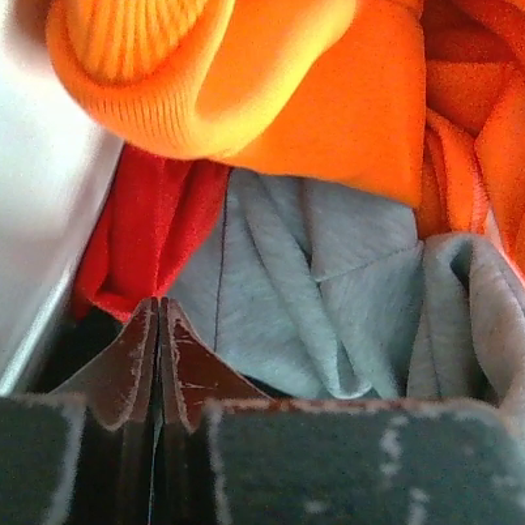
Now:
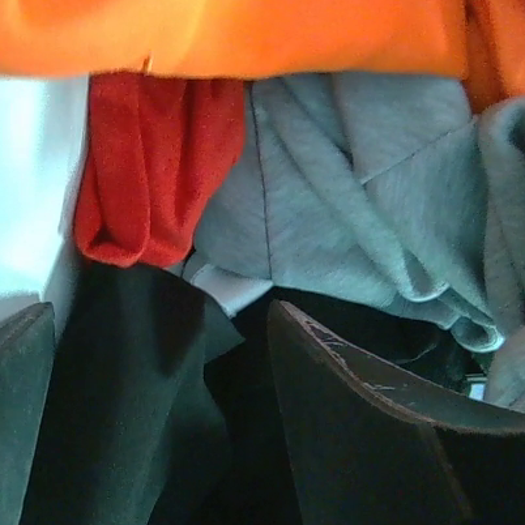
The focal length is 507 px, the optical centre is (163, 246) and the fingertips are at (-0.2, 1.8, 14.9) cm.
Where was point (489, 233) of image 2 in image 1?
[417, 344]
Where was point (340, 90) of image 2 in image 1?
[310, 196]
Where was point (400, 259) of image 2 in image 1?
[334, 357]
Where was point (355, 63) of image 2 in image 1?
[343, 177]
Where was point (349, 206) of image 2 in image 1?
[300, 301]
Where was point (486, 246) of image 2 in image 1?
[413, 355]
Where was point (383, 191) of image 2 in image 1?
[335, 292]
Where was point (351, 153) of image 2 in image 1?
[312, 253]
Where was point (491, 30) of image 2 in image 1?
[445, 176]
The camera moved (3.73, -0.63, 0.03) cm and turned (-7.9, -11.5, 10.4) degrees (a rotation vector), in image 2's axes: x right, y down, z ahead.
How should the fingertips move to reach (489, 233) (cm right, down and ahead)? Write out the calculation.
In image 1: (417, 344)
Lens distortion: small
Corrected for the turn = (417, 344) rotated by (7.9, 11.5, -10.4) degrees = (566, 218)
Shift in x = 566 - 489 = 77 px
Pixels from centre = 566 - 163 = 403 px
Depth = (focal length * move right - pixels from centre * move ahead) / shift = (507 * 3.73 - 403 * 0.03) / 77 = (1891.11 - 12.09) / 77 = 1879.02 / 77 = 24.4 cm
Right of the camera ≈ 15.9 cm
Down from the camera ≈ -0.6 cm
Offset = (right, down, depth) - fingertips = (15.9, -0.6, 24.4) - (-0.2, 1.8, 14.9) = (16.1, -2.4, 9.5) cm
Between the fingers? no
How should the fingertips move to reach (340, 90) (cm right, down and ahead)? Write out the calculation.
In image 1: (310, 196)
Lens distortion: small
Corrected for the turn = (310, 196) rotated by (7.9, 11.5, -10.4) degrees = (415, 78)
Shift in x = 415 - 340 = 75 px
Pixels from centre = 415 - 163 = 252 px
Depth = (focal length * move right - pixels from centre * move ahead) / shift = (507 * 3.73 - 252 * 0.03) / 75 = (1891.11 - 7.56) / 75 = 1883.55 / 75 = 25.1 cm
Right of the camera = (x - centre x) * depth / focal length = (340 - 163) * 25.1 / 507 = 8.8 cm
Down from the camera = (y - centre y) * depth / focal length = (90 - 246) * 25.1 / 507 = -7.7 cm
Offset = (right, down, depth) - fingertips = (8.8, -7.7, 25.1) - (-0.2, 1.8, 14.9) = (9.0, -9.5, 10.2) cm
Between the fingers? no
